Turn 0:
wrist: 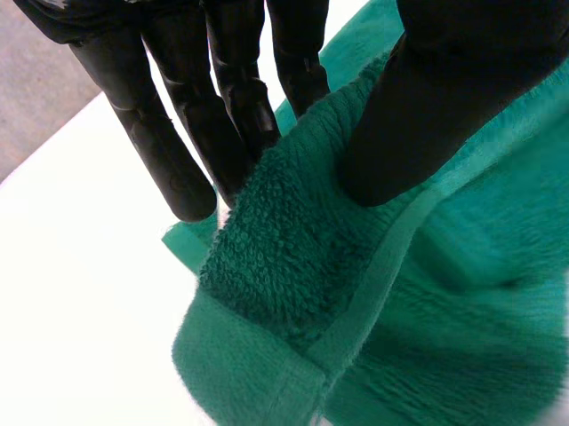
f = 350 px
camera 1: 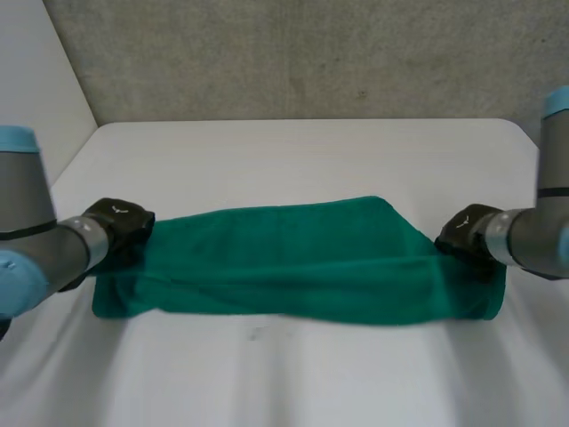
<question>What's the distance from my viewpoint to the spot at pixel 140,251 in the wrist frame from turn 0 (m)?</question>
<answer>About 0.363 m.</answer>
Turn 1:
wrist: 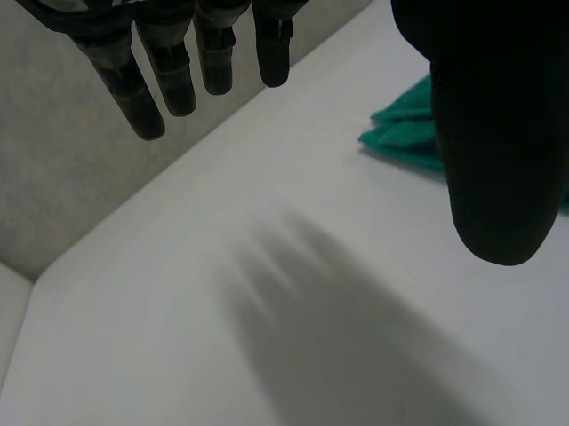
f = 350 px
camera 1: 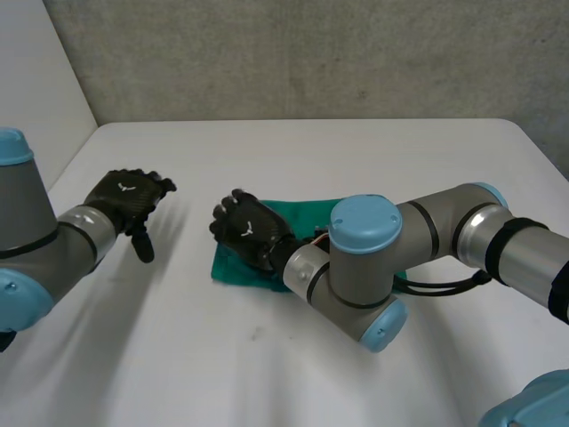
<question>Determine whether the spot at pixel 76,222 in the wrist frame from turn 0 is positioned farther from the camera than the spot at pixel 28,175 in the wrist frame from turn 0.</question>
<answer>Nope</answer>
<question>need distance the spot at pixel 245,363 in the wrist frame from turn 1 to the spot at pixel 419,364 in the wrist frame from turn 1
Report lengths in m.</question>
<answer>The distance is about 0.142 m.</answer>
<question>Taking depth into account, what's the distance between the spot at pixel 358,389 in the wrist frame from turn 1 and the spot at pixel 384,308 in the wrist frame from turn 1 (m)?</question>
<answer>That's roughly 0.059 m.</answer>
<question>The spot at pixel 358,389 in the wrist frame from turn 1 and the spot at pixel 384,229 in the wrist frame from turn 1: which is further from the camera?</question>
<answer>I think the spot at pixel 384,229 in the wrist frame from turn 1.</answer>
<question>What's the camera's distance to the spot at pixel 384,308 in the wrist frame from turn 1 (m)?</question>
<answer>Roughly 0.256 m.</answer>
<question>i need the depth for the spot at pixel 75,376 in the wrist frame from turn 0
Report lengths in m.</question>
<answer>It's about 0.319 m away.</answer>
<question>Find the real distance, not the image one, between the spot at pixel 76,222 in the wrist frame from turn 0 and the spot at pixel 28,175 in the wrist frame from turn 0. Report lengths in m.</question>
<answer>My estimate is 0.189 m.</answer>
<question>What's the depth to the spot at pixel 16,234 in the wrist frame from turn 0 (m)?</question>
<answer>Around 0.452 m.</answer>
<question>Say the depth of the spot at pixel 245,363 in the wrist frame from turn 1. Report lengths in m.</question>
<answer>I'd say 0.291 m.</answer>
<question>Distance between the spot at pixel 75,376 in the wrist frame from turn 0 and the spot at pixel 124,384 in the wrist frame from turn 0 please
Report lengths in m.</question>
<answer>Estimated: 0.054 m.</answer>
